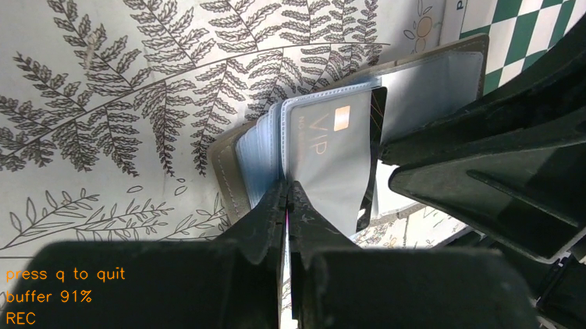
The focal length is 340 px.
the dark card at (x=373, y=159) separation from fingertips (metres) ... 0.052
